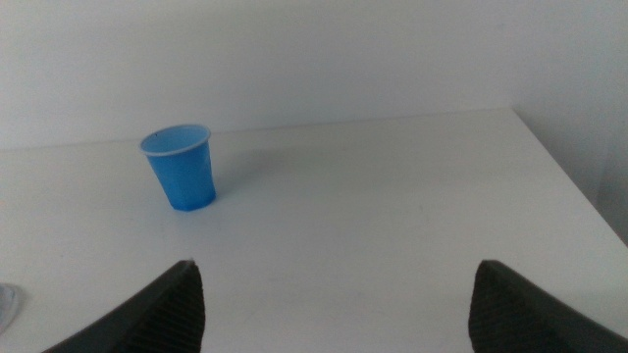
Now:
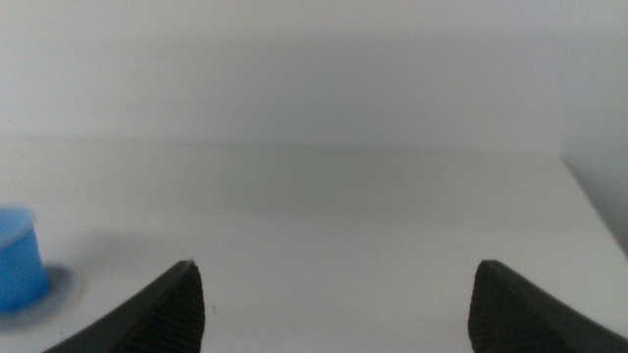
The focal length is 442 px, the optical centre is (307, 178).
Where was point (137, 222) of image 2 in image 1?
[81, 228]
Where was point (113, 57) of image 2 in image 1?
[38, 62]
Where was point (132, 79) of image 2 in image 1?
[63, 84]
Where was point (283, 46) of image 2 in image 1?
[215, 29]
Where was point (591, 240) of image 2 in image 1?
[542, 181]
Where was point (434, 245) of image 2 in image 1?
[389, 208]
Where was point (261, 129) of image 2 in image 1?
[207, 120]
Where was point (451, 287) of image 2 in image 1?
[409, 245]
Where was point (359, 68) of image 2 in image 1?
[297, 43]
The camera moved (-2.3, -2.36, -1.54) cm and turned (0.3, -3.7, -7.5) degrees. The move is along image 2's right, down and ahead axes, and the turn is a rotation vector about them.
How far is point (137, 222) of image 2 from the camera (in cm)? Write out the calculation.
Same point in image 1: (81, 228)
Lens distortion: small
With the camera's turn undone = (81, 228) rotated by (-0.3, 3.7, 7.5) degrees = (111, 202)
Disparity in x = 111 - 137 = -26 px
Pixels from centre = 111 - 307 = -196 px
Depth = (focal length × move right - pixels from centre × move ahead) / disparity = (442 × (-2.3) - (-196) × (-1.54)) / (-26) = (-1016.6 - 301.84) / (-26) = -1318.44 / (-26) = 50.7 cm
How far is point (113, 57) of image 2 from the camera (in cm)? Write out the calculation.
Same point in image 1: (38, 62)
Lens distortion: small
With the camera's turn undone = (38, 62) rotated by (-0.3, 3.7, 7.5) degrees = (92, 37)
Disparity in x = 92 - 113 = -21 px
Pixels from centre = 92 - 307 = -215 px
Depth = (focal length × move right - pixels from centre × move ahead) / disparity = (442 × (-2.3) - (-215) × (-1.54)) / (-21) = (-1016.6 - 331.1) / (-21) = -1347.7 / (-21) = 64.2 cm
